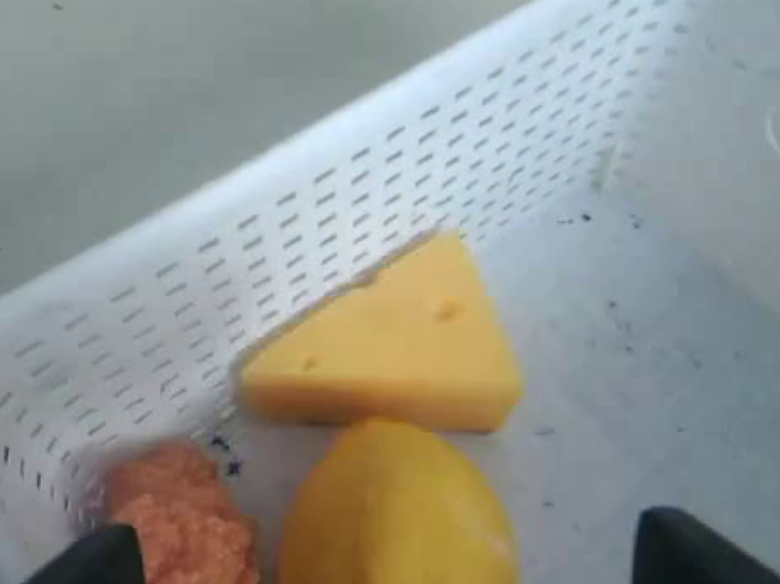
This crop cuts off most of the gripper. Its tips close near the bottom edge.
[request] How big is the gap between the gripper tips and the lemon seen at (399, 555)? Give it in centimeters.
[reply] 4.7 cm.
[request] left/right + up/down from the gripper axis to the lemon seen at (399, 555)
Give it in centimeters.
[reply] Right by 0.4 cm, down by 2.4 cm.
